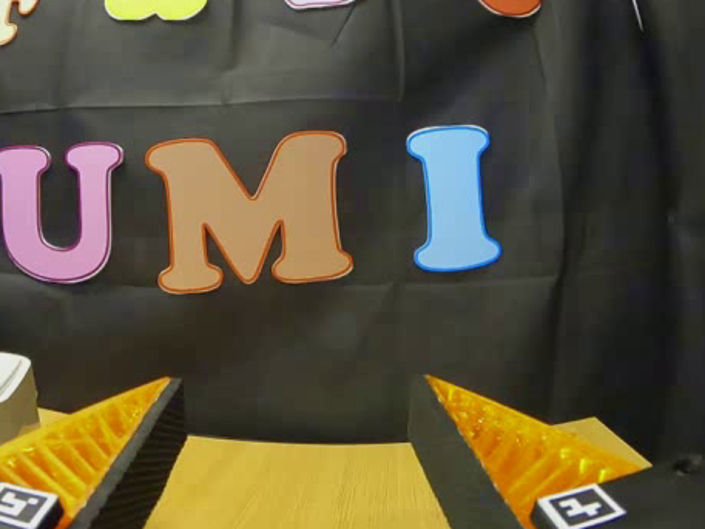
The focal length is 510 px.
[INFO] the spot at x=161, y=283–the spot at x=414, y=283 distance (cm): 43.0
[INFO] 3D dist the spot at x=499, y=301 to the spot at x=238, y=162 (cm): 52.3
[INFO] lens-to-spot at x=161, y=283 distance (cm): 82.8
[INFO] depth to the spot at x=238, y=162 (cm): 83.3
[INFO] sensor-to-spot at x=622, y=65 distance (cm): 88.1
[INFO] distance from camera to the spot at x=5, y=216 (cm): 80.8
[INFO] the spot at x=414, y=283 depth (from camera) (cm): 84.5
